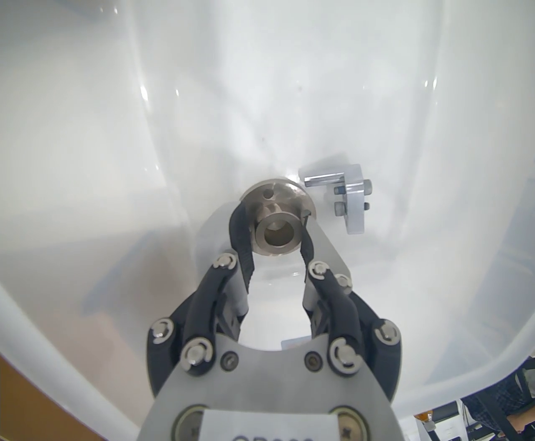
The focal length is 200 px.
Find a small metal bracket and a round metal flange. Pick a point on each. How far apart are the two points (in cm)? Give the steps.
Small metal bracket: at (352, 186), depth ≈ 11.8 cm
Round metal flange: at (277, 206), depth ≈ 12.8 cm
Gap across the image ≈ 4.5 cm
Depth gap = 12.8 − 11.8 = 1.0 cm
Straight-line distance = √(gap across the image² + depth gap²) = √(4.5² + 1.0²) = 4.6 cm
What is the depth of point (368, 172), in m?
0.133
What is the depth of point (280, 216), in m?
0.126
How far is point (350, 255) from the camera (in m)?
0.162
